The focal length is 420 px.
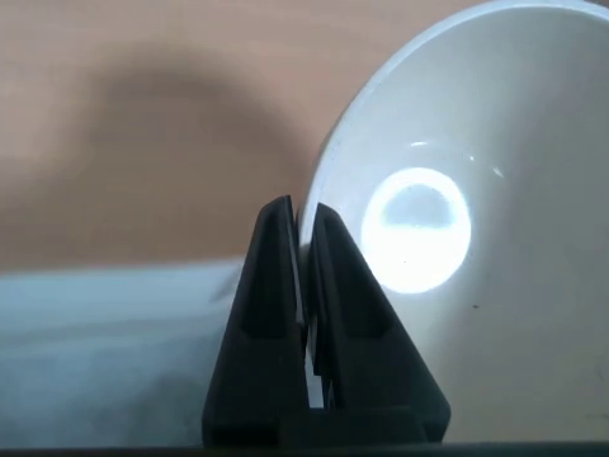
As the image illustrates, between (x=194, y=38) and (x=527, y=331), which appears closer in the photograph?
(x=527, y=331)

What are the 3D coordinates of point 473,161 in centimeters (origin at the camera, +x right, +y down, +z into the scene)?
(6.9, -2.7, 17.7)

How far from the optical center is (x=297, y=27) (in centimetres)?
26.8

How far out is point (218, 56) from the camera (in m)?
0.236

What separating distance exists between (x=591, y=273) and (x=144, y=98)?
0.214 m

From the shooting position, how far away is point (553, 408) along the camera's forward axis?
155 mm

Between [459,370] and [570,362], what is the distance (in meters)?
0.038

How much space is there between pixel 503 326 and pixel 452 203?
0.054 m

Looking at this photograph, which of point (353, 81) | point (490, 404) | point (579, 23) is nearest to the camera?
point (579, 23)

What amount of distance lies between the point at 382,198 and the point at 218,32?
149 mm

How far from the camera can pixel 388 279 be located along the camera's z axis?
7.16 inches

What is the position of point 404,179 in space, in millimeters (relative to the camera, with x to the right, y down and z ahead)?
(40, -20, 175)

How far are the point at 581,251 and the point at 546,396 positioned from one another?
57mm

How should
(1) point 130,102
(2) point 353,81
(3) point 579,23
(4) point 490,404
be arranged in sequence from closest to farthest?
(3) point 579,23 < (4) point 490,404 < (1) point 130,102 < (2) point 353,81

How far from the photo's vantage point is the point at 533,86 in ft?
0.498

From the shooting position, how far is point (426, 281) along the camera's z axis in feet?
0.613

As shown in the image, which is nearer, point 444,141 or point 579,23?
point 579,23

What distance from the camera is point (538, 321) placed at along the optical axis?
171mm

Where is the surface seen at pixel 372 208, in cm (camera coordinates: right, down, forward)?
(2.8, -0.8, 17.5)

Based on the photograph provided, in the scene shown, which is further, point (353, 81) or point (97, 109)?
point (353, 81)

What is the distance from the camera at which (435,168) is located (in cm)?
17.7

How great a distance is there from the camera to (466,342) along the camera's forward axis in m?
0.176

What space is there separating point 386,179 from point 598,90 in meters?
0.074
